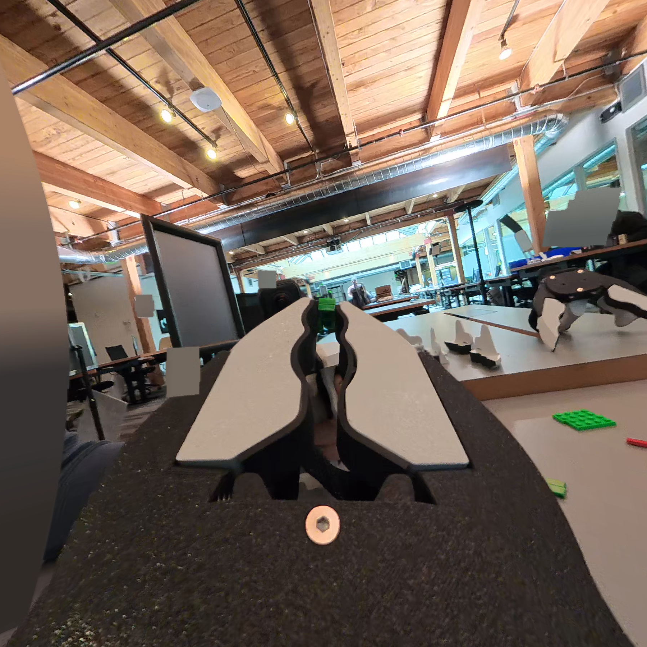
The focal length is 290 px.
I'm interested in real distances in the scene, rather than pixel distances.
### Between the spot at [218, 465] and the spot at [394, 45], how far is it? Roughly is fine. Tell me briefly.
4.3 m

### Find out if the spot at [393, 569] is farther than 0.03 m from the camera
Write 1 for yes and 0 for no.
1

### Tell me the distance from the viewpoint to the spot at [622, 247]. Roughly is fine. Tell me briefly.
The camera is 2.2 m from the spot at [622, 247].

